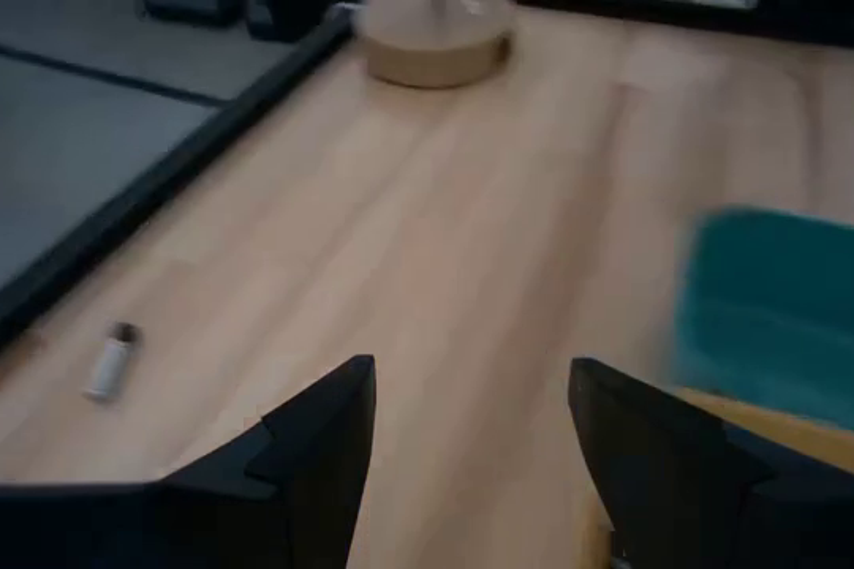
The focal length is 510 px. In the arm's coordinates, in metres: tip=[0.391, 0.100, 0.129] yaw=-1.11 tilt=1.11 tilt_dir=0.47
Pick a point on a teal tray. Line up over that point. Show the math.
Teal tray: at (802, 313)
Where the gripper would land: (460, 556)
Error right in the picture: about 0.174 m
Error up in the picture: about 0.102 m
Picture right, in the arm's axes = (cos(yaw), sin(yaw)) = (cos(-1.11), sin(-1.11)) = (0.445, -0.896)
Picture up, in the arm's axes = (-sin(yaw), cos(yaw)) = (0.896, 0.445)
Move = error right * picture right + error up * picture up = 0.174 * (0.445, -0.896) + 0.102 * (0.896, 0.445) = (0.169, -0.111) m
Target = tip + move = (0.391, 0.100) + (0.169, -0.111) = (0.560, -0.011) m
Distance to move = sqrt(0.169^2 + (-0.111)^2) = 0.202 m
Lined up already (within 0.02 m)? 0.202 >= 0.02, so no
